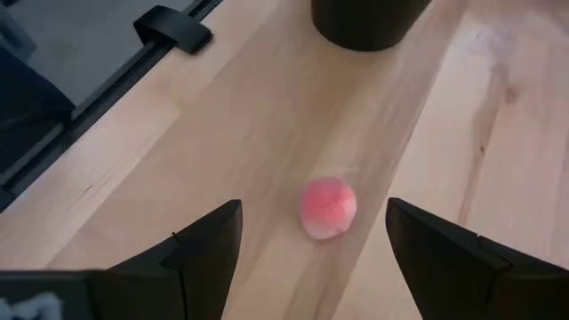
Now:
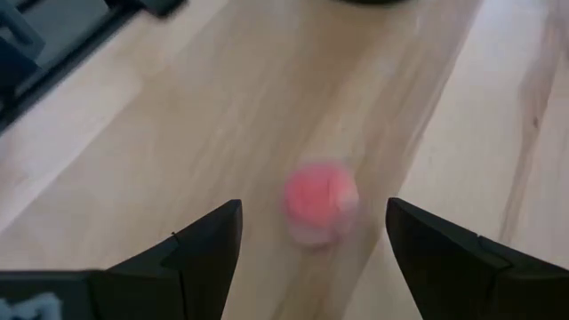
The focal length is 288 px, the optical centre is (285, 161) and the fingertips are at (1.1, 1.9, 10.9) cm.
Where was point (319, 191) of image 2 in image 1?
[326, 198]
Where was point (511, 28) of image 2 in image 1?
[468, 75]
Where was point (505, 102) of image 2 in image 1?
[461, 133]
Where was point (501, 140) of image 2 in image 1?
[457, 162]
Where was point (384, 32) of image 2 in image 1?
[372, 73]
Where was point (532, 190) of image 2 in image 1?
[477, 201]
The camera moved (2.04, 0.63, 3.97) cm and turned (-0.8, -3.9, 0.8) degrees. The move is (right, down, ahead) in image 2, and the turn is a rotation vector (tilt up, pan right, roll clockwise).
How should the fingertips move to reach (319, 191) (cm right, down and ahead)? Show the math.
In image 1: (326, 198)
Lens distortion: small
Corrected for the turn = (326, 198) rotated by (0.8, 3.9, -0.8) degrees = (347, 194)
Parallax in x = 347 - 319 = 28 px
Pixels from centre = 347 - 285 = 62 px
Depth = (focal length · move right - pixels from centre · move ahead) / parallax = (288 · 2.04 - 62 · 3.97) / 28 = (587.52 - 246.14) / 28 = 341.38 / 28 = 12.2 cm
Right of the camera = (x - centre x) · depth / focal length = (319 - 285) · 12.2 / 288 = 1.4 cm
Down from the camera = (y - centre y) · depth / focal length = (191 - 161) · 12.2 / 288 = 1.3 cm
Offset = (right, down, depth) - fingertips = (1.4, 1.3, 12.2) - (1.1, 1.9, 10.9) = (0.3, -0.6, 1.3) cm
Is that point where the fingertips would close? maybe
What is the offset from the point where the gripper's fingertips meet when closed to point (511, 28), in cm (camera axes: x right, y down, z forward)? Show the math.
In image 1: (468, 75)
Lens distortion: small
Corrected for the turn = (468, 75) rotated by (0.8, 3.9, -0.8) degrees = (496, 64)
Parallax in y = 64 - 28 = 36 px
Pixels from centre = 64 - 161 = -97 px
Depth = (focal length · move down - pixels from centre · move ahead) / parallax = (288 · 0.63 - (-97) · 3.97) / 36 = (181.44 - (-385.09)) / 36 = 566.53 / 36 = 15.7 cm
Right of the camera ≈ 12.5 cm
Down from the camera ≈ -7.3 cm
Offset = (right, down, depth) - fingertips = (12.5, -7.3, 15.7) - (1.1, 1.9, 10.9) = (11.4, -9.2, 4.8) cm
Is that point where the fingertips would close? no
